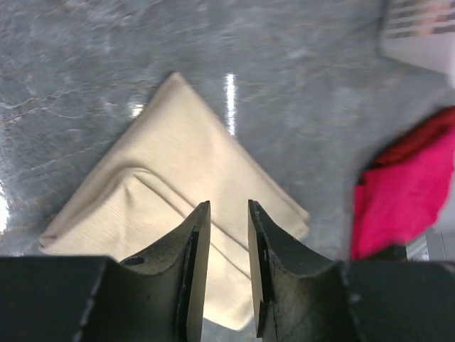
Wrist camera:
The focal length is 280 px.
Input: Does the beige napkin at column 178, row 159 appear on the right-hand side relative to the gripper? (yes/no)
Output: no
Input: Need the left-right offset of the red cloth at column 402, row 194 wrt the fingertips. No need to be exact.
Output: Around 28 cm to the right.
Input: The red cloth at column 402, row 194 — how far ahead of the fingertips along the approach axis? No need to be exact.
Output: Still 18 cm.
Input: After going 4.5 cm forward, am I still short of the beige napkin at column 178, row 159? (yes/no)
Output: yes
